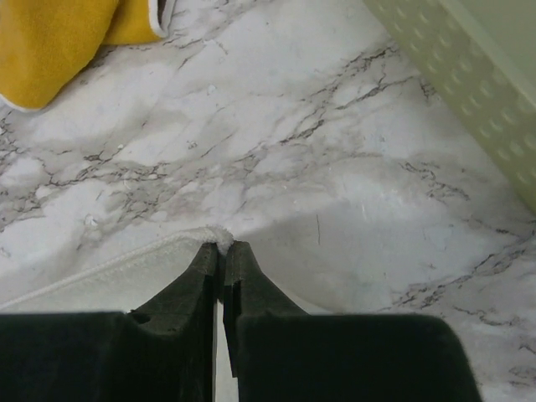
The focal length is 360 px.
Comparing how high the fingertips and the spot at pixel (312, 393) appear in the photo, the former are higher.
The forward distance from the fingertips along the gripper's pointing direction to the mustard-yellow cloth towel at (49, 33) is 16.7 centimeters.
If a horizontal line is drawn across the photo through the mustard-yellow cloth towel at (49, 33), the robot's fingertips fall below it.
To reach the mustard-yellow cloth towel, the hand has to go left.
